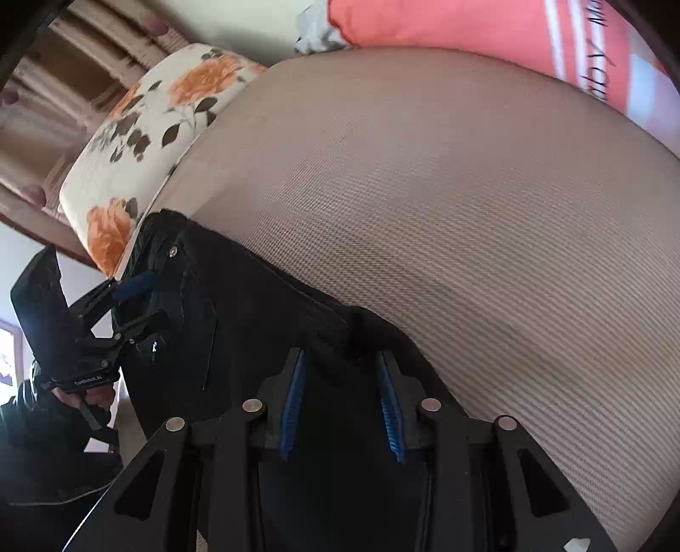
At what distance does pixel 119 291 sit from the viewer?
196 millimetres

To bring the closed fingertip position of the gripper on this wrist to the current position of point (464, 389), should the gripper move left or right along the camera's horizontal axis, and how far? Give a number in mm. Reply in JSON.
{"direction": "right", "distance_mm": 58}

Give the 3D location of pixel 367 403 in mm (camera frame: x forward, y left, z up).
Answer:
(114, -14, -55)

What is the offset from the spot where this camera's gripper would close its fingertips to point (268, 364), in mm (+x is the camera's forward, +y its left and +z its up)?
(11, 40, -7)

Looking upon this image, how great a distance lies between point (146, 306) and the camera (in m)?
0.227

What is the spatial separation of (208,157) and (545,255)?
42.4cm

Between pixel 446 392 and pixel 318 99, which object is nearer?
pixel 446 392

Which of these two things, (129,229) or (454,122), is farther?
(129,229)

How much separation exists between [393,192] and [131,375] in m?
0.305

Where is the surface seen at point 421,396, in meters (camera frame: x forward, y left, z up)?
(0.085, -0.030, -0.039)

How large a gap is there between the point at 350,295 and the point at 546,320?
0.107m

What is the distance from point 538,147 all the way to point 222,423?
219 mm

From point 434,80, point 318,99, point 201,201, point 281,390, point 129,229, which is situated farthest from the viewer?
point 129,229

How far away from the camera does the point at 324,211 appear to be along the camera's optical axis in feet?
0.585

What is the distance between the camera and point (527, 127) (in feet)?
0.401

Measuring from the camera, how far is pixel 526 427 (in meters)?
0.085

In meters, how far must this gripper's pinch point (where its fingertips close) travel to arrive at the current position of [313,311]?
0.028

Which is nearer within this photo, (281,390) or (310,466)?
(281,390)

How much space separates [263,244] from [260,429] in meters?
0.152

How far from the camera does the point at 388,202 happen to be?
156 millimetres

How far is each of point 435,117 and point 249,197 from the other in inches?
7.06

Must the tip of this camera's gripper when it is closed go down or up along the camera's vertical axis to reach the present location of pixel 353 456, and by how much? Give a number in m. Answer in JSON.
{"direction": "down", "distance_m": 0.045}

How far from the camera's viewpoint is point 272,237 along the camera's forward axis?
195 mm

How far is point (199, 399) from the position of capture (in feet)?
0.526

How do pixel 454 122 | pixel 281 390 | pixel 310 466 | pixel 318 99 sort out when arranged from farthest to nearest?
pixel 318 99
pixel 454 122
pixel 310 466
pixel 281 390

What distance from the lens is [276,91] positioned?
307mm

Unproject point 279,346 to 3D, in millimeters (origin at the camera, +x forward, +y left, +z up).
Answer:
(140, 32, -33)
